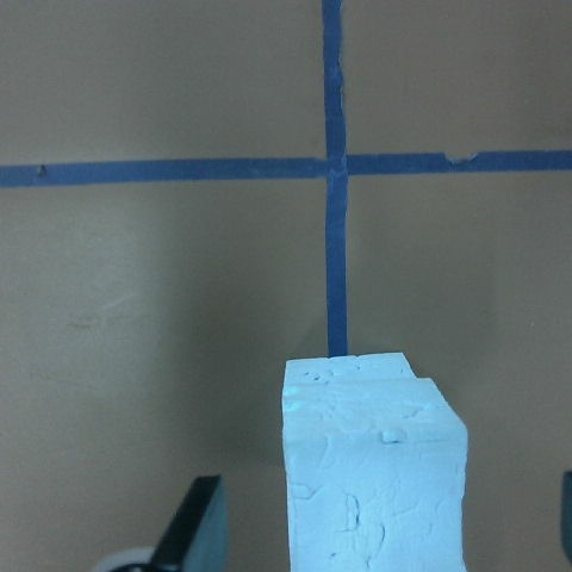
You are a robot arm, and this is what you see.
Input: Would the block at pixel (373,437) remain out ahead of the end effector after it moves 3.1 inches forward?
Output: no
